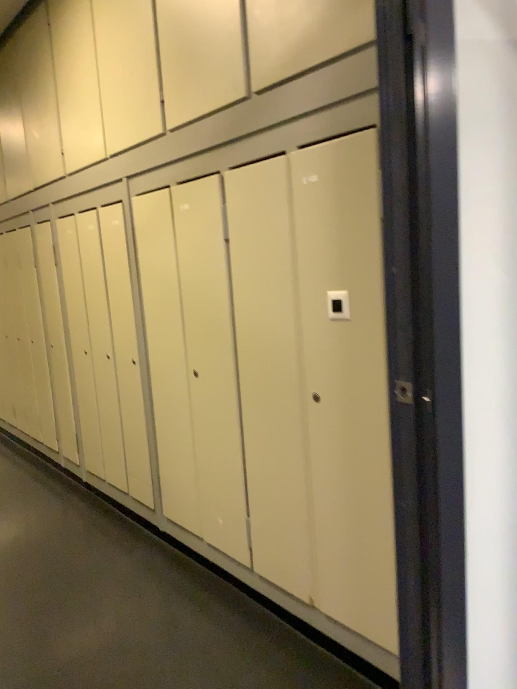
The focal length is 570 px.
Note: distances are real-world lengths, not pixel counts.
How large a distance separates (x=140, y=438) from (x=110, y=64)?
6.07 ft

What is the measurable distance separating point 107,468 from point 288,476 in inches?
67.3

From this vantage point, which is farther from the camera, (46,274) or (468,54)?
(46,274)

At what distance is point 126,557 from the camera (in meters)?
2.87

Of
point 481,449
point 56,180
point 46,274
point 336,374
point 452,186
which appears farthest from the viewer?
point 46,274

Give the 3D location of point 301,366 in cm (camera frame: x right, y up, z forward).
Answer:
(15, -10, 194)

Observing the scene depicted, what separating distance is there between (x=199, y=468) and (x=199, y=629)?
25.5 inches

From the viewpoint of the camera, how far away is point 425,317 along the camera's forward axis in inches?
51.9

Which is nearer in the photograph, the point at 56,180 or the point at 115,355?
the point at 115,355

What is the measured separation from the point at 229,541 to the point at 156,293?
115 cm

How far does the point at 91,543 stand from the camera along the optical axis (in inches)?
120

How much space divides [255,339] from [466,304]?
88cm

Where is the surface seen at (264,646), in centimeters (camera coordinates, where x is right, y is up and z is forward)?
(2, -116, 214)

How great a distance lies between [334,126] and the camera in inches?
66.5

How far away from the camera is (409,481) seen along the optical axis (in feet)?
4.73

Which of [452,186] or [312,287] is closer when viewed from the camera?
[452,186]

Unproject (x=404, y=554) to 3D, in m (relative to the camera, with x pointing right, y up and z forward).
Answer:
(0.38, -0.56, 1.48)

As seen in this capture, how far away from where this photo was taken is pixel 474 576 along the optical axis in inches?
60.3

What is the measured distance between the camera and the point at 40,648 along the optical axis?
2203 millimetres

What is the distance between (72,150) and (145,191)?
0.86m

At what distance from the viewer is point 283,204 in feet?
6.21

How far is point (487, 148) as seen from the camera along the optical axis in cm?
143

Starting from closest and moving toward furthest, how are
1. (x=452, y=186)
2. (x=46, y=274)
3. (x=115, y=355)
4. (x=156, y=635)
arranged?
(x=452, y=186) → (x=156, y=635) → (x=115, y=355) → (x=46, y=274)
